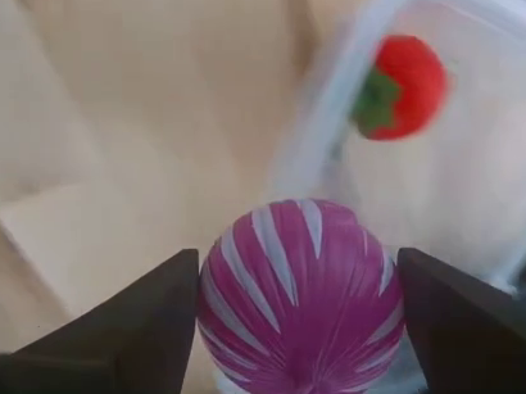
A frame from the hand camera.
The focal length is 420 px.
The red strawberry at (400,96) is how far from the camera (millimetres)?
The red strawberry at (400,96) sits about 146 millimetres away.
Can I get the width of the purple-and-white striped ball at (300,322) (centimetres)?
It's about 4.9 centimetres across.
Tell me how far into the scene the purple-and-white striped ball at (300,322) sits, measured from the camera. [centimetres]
Roughly 9.2 centimetres.
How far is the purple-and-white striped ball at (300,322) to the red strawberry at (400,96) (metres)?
It's about 0.092 metres.
